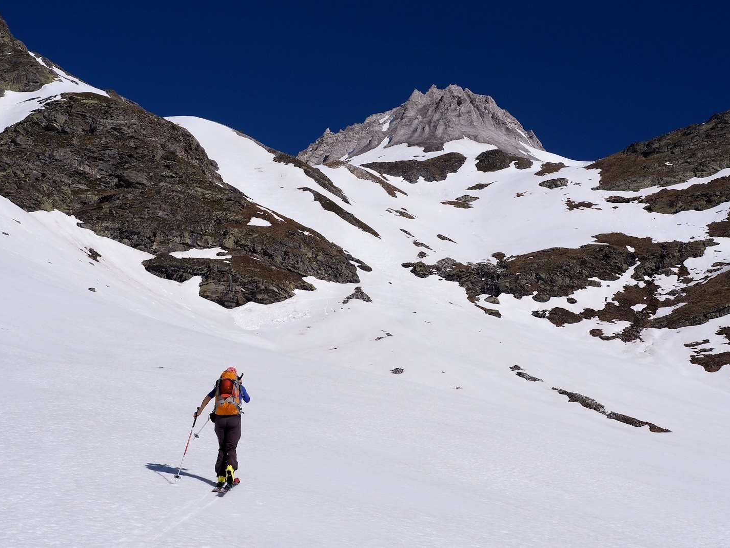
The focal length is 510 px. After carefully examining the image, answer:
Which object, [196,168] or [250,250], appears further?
[196,168]

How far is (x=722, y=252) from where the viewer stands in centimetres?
7623

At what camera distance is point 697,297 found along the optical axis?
64.9 meters

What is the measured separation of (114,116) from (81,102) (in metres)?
5.49

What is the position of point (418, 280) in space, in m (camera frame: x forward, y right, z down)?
(73.33, 7.64, 0.96)

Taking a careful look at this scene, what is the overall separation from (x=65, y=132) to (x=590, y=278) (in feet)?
255

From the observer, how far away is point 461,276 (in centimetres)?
7561

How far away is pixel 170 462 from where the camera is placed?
34.5 feet

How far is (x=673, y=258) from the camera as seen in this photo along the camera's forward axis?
76952 millimetres

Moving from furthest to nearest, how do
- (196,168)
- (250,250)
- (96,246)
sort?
(196,168) → (250,250) → (96,246)

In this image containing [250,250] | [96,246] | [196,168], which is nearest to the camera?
[96,246]

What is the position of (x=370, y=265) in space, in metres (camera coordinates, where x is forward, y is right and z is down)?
(75.68, 0.76, -1.28)

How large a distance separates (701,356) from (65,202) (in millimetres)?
72462

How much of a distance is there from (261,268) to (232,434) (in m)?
51.1

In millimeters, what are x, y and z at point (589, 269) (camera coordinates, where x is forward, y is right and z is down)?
(77760, 34175, -699)

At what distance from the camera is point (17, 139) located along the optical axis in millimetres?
65587

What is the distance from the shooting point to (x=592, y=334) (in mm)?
61792

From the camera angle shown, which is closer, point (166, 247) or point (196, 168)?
point (166, 247)

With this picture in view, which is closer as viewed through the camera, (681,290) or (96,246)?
(96,246)

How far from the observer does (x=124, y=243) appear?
59567 millimetres

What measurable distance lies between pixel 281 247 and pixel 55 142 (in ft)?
111

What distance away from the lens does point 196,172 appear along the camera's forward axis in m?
76.5

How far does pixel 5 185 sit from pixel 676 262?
87.6 metres
